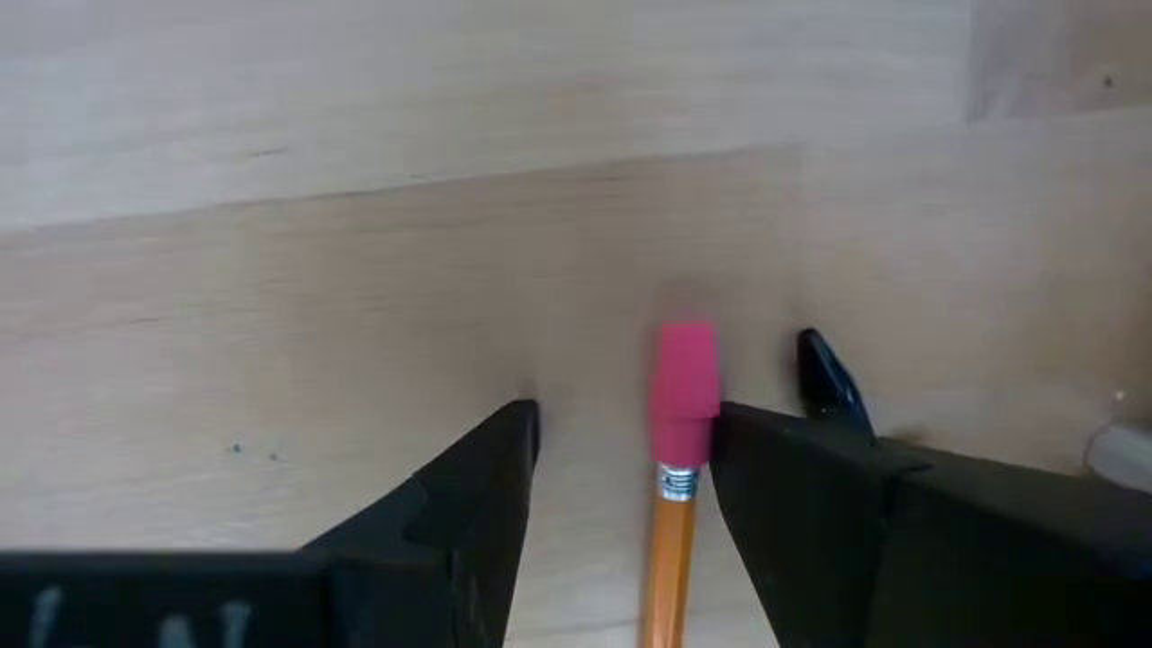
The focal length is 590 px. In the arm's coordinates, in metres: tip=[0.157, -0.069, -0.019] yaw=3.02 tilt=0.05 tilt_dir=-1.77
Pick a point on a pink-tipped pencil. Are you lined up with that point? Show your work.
Pink-tipped pencil: pixel (679, 486)
Spot straight below the gripper: (628, 421)
Gap right in the image ~ 0.008 m
Gap up in the image ~ -0.010 m
Image right, in the arm's axes = (cos(yaw), sin(yaw)) = (cos(3.02), sin(3.02)) = (-0.993, 0.121)
Image up, in the arm's axes = (-sin(yaw), cos(yaw)) = (-0.121, -0.993)
Move = gap right * image right + gap up * image up = 0.008 * (-0.993, 0.121) + (-0.010) * (-0.121, -0.993) = (-0.007, 0.011) m
Goal = tip + move = (0.157, -0.069) + (-0.007, 0.011) = (0.150, -0.058) m
Distance to move = sqrt((-0.007)**2 + 0.011**2) = 0.013 m
Lined up (within 0.02 m)? 0.013 < 0.02, so yes
